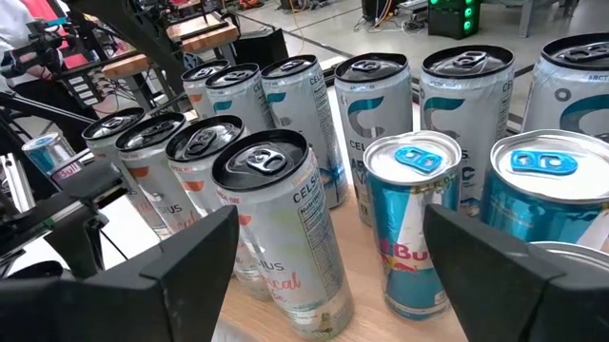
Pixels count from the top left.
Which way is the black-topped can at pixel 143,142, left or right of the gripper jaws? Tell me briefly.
Relative to the end effector, the black-topped can at pixel 143,142 falls on the left.
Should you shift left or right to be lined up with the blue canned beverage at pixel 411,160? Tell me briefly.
Measured against the claw, the blue canned beverage at pixel 411,160 lies right.
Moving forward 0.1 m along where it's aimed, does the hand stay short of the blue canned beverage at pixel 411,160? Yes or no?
no
